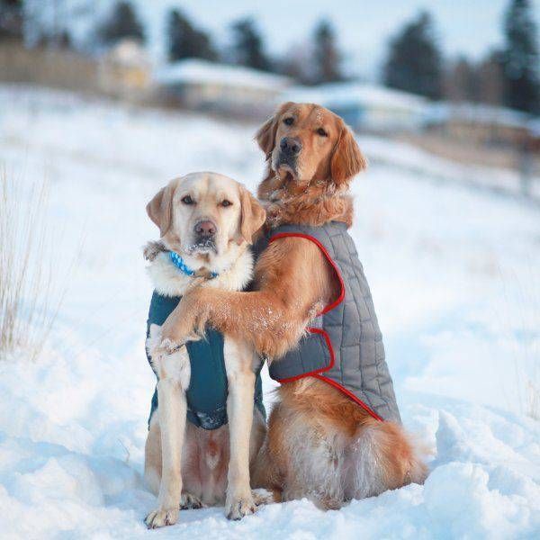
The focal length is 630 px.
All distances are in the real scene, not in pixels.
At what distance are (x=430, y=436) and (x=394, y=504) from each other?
1.20 metres

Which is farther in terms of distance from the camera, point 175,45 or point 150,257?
point 175,45

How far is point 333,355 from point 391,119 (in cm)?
4089

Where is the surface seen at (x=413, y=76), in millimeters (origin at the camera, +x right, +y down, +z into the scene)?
(11536, -15586, 50594)

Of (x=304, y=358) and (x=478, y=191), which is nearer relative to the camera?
(x=304, y=358)

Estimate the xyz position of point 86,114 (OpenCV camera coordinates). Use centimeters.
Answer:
(-561, -475, 1928)

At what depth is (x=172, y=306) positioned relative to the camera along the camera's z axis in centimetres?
298

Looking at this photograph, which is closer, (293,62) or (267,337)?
(267,337)

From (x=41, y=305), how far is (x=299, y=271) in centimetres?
286

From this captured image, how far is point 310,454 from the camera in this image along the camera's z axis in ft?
9.63

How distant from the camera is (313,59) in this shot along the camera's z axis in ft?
169

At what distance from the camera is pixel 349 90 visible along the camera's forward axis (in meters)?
41.6

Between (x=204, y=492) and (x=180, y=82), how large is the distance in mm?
39603

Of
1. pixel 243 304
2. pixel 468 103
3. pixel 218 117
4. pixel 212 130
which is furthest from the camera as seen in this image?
pixel 468 103

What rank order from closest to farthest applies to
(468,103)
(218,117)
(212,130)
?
1. (212,130)
2. (218,117)
3. (468,103)

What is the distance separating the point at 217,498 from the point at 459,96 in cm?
4938

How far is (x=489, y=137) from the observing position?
4275 cm

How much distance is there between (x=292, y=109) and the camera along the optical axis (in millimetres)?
3508

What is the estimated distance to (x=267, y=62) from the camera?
165 feet

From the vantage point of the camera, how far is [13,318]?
4082 mm

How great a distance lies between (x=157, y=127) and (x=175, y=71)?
73.1ft

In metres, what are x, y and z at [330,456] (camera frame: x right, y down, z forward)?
(0.28, 0.87, 2.94)

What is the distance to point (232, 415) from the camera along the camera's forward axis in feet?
9.37
